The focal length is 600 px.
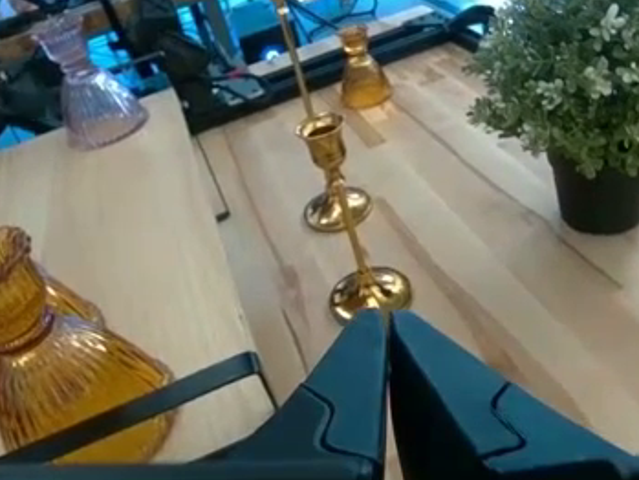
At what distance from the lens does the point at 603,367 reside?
0.374 m

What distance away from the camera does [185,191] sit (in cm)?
38.2

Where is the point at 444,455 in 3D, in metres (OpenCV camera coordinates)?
(0.015, 0.026, 0.072)

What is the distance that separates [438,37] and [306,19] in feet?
8.958

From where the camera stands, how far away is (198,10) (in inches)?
67.17

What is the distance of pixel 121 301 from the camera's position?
1.011ft

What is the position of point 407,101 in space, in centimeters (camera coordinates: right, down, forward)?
(10.9, -17.1, 73.1)

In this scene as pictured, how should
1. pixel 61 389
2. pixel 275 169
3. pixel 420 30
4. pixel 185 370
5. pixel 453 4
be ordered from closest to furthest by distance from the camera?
1. pixel 61 389
2. pixel 185 370
3. pixel 275 169
4. pixel 420 30
5. pixel 453 4

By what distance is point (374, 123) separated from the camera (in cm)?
71.2

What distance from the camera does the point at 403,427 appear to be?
9.1cm

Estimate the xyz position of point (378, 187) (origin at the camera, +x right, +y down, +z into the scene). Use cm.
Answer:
(6.0, -5.3, 60.3)

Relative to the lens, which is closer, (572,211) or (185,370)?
(185,370)

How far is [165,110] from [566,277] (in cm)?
34.5

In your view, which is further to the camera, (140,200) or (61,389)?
(140,200)

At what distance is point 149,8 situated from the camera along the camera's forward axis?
719 millimetres

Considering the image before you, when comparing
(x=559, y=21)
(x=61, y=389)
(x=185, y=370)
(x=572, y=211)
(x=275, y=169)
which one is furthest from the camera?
(x=275, y=169)

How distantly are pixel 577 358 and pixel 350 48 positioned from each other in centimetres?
48.1

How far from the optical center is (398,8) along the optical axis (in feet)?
11.393

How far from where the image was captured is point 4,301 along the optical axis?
0.627 feet

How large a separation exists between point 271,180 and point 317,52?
1.048ft

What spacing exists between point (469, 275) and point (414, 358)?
40.0 centimetres

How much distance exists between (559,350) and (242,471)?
39.9cm

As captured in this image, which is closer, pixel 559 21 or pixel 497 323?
pixel 559 21
